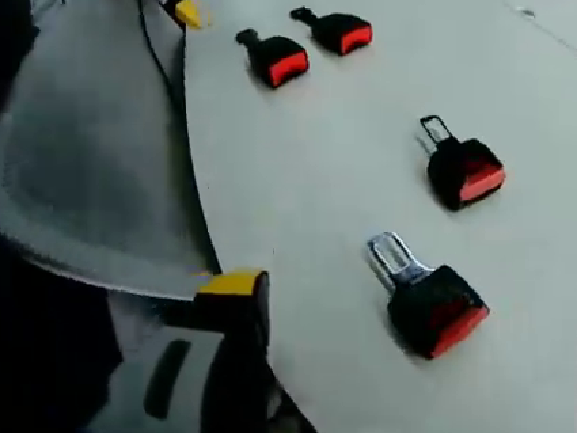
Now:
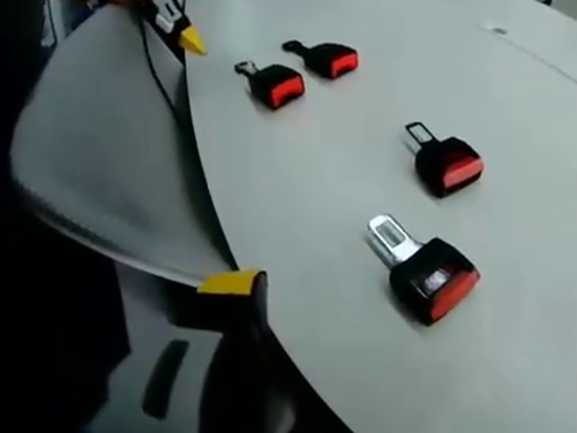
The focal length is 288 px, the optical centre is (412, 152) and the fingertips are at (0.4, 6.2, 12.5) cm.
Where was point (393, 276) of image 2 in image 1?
[393, 305]
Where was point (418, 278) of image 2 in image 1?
[421, 309]
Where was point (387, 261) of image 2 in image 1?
[389, 286]
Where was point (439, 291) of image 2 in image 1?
[443, 324]
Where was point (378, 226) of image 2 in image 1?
[380, 245]
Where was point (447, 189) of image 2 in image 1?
[463, 202]
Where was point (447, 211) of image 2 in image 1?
[460, 225]
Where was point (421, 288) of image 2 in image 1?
[424, 320]
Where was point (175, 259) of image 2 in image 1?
[160, 278]
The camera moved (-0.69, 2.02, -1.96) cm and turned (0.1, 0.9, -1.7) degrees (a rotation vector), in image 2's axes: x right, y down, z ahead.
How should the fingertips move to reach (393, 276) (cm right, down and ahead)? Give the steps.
Match in image 1: (393, 305)
Lens distortion: too large to triangulate
Depth by eye ≈ 18.1 cm
Right of the camera ≈ -1.3 cm
Down from the camera ≈ 8.3 cm
Offset = (right, down, depth) − fingertips = (-1.3, 8.3, 18.1) − (0.4, 6.2, 12.5) = (-1.7, 2.1, 5.6) cm
Between the fingers? no
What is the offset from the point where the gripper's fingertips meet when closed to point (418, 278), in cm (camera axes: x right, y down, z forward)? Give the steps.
Match in image 1: (421, 309)
Lens distortion: too large to triangulate
Depth by eye ≈ 17.3 cm
Right of the camera ≈ 0.4 cm
Down from the camera ≈ 8.1 cm
Offset = (right, down, depth) − fingertips = (0.4, 8.1, 17.3) − (0.4, 6.2, 12.5) = (0.0, 1.9, 4.8) cm
Between the fingers? no
